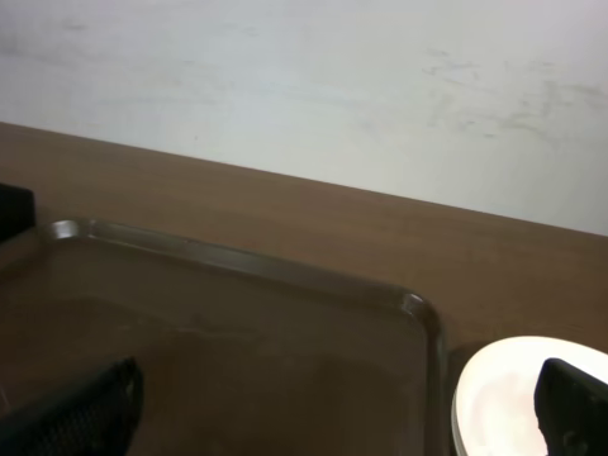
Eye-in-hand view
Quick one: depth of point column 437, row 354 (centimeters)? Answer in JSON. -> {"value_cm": 32.1}
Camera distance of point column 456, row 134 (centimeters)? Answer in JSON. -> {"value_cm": 55.6}
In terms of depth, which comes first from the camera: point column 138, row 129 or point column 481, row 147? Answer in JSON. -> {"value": "point column 481, row 147"}
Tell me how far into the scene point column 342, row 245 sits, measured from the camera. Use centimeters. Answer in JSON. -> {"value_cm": 48.2}
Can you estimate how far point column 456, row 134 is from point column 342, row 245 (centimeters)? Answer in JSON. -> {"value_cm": 23.6}
